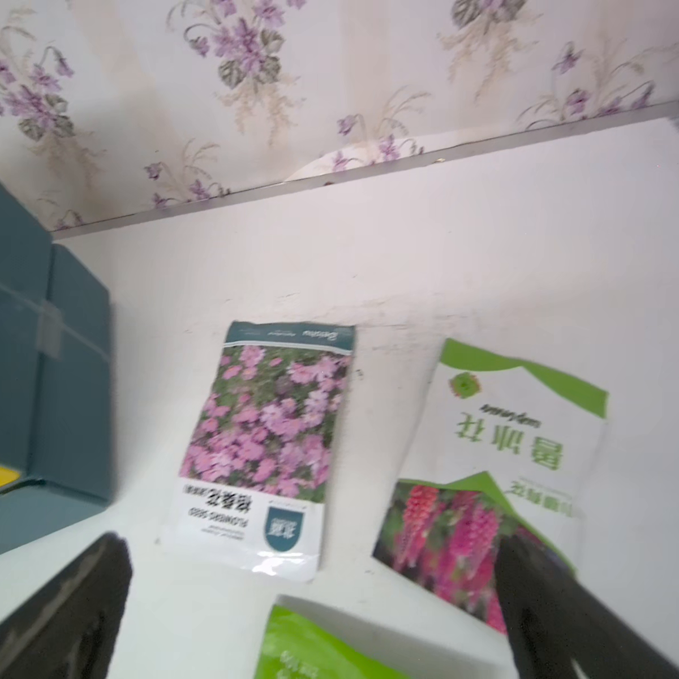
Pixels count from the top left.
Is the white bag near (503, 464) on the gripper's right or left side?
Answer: right
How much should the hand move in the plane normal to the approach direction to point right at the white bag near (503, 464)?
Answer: right: 4.8 inches, then down: 3.2 inches
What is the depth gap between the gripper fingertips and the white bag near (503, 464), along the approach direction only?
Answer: roughly 4.5 inches
